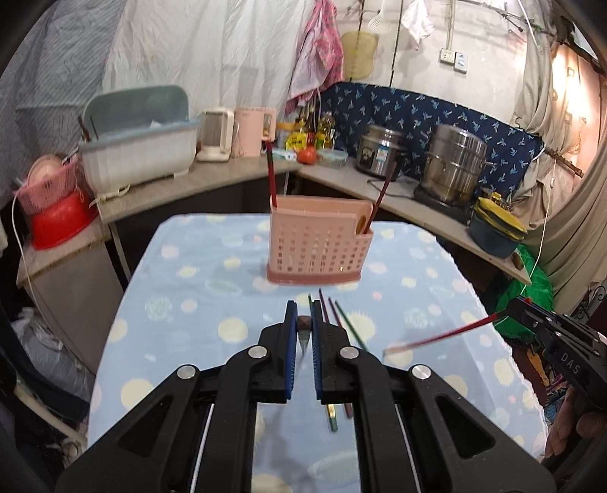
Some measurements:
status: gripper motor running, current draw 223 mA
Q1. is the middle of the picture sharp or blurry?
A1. fairly sharp

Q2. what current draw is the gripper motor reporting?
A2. 223 mA

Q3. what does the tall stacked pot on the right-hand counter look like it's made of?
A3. it looks like shiny metal, probably stainless steel.

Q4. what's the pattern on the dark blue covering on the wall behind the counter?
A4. it has small, light-coloured motifs scattered all over it.

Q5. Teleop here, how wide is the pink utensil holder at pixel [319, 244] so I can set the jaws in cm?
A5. 18.3

